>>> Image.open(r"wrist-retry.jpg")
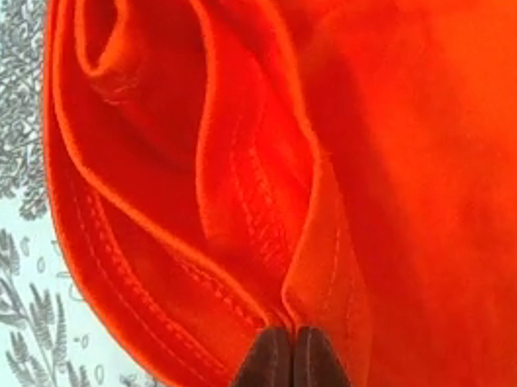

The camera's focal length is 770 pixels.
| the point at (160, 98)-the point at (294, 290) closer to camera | The point at (294, 290) |
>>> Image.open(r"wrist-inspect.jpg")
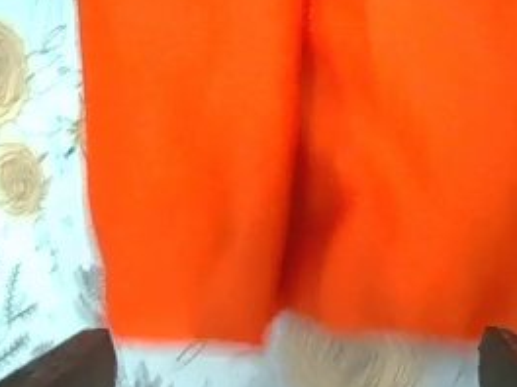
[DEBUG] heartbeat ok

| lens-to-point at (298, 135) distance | 226 millimeters |
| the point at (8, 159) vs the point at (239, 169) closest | The point at (239, 169) |
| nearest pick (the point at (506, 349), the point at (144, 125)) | The point at (506, 349) |
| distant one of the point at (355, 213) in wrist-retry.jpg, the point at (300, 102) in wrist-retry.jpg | The point at (355, 213) in wrist-retry.jpg |
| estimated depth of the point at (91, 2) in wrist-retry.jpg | 168 millimeters |
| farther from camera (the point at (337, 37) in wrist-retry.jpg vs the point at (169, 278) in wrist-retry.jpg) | The point at (337, 37) in wrist-retry.jpg |
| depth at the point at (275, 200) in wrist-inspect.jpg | 218 millimeters |
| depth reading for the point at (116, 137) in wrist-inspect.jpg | 229 millimeters |
